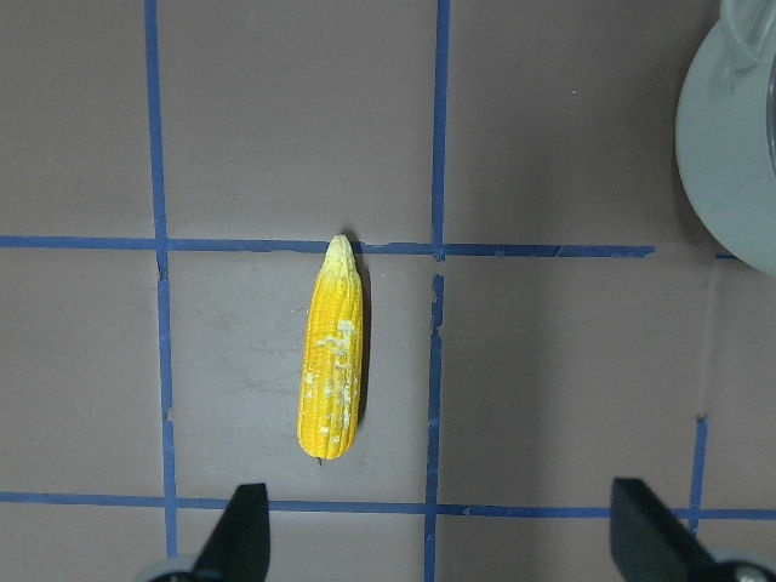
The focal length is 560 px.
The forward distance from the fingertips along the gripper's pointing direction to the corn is 0.287 meters.
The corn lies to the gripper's left.
